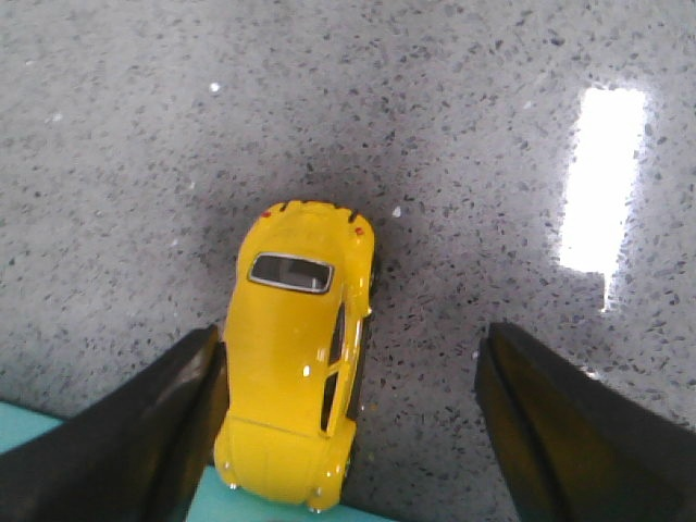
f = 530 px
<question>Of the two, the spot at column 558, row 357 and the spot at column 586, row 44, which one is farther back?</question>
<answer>Farther: the spot at column 586, row 44</answer>
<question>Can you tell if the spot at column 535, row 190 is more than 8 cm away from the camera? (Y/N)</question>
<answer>Y</answer>
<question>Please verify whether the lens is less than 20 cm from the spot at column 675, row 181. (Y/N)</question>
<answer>Y</answer>
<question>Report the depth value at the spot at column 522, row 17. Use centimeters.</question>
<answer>That's 16.9 cm.</answer>
